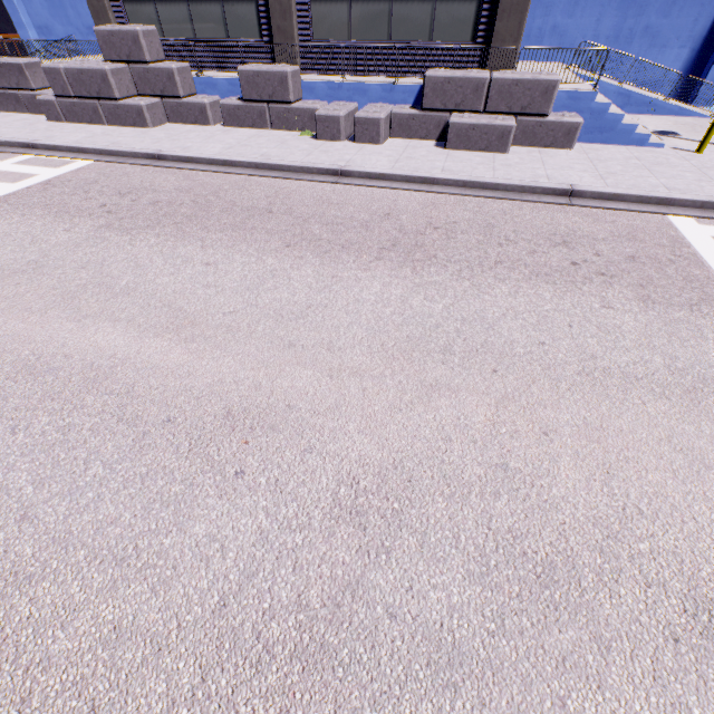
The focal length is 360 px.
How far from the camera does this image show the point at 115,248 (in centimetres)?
715

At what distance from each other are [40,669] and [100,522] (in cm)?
103

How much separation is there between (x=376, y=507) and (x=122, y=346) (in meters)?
4.16

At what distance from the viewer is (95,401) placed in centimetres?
431

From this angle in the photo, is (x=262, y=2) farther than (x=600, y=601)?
Yes

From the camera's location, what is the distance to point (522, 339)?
16.8ft

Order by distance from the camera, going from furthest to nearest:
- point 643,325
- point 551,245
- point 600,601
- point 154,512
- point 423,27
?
point 423,27
point 551,245
point 643,325
point 154,512
point 600,601

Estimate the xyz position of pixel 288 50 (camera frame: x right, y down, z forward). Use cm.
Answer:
(-263, -1174, 1369)

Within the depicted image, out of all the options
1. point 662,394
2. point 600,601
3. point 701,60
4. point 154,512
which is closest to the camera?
point 600,601

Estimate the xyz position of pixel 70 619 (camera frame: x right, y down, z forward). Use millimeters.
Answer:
(-2203, 2022, 2748)

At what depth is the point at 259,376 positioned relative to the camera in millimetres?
4602

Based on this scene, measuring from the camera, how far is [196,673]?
2.52 meters

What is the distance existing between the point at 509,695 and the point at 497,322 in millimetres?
4236

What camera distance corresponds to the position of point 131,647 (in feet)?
8.62

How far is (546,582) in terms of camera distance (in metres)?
2.93

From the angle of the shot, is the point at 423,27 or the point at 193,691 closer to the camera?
the point at 193,691

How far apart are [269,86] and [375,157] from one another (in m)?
5.26

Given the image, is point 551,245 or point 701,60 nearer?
point 551,245

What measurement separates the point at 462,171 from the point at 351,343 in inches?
294

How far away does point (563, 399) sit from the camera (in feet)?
14.2

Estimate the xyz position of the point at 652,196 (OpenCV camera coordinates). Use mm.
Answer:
(7019, -3808, 8492)

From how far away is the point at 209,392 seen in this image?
4410 mm

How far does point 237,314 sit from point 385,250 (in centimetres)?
321
